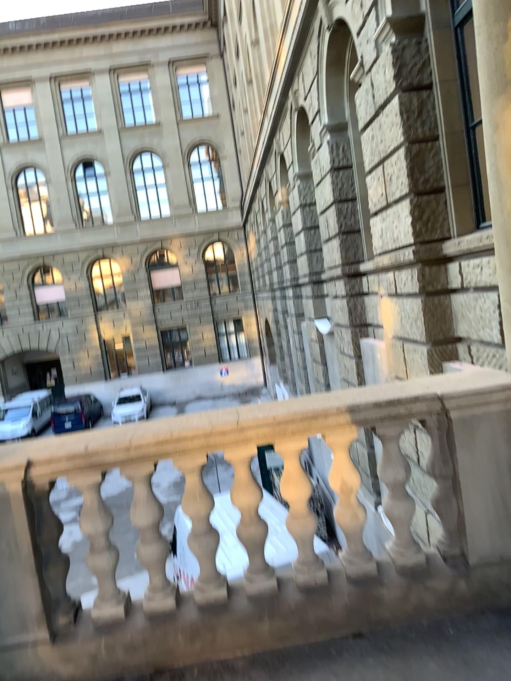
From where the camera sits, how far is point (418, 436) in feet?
8.38

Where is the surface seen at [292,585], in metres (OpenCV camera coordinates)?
(0.17, 1.11, 2.49)

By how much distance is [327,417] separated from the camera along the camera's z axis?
2.42 m

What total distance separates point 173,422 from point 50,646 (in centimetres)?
108

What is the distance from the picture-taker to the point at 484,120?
98.8 inches

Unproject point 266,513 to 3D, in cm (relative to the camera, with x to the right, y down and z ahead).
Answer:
(5, 81, 254)

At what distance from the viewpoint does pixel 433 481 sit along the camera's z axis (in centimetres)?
258

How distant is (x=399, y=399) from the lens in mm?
2428

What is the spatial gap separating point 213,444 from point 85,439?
0.56m

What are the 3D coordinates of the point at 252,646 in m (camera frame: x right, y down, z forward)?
(-0.01, 1.34, 2.42)

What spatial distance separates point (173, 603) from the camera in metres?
2.52

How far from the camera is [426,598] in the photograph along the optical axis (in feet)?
8.14

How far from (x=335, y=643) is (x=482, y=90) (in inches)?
97.3

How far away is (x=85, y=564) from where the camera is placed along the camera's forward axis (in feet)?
8.36

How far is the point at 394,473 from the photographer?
2.56 metres

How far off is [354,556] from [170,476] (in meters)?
0.90

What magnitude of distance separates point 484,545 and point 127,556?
158cm

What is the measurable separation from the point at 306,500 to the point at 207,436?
54 cm
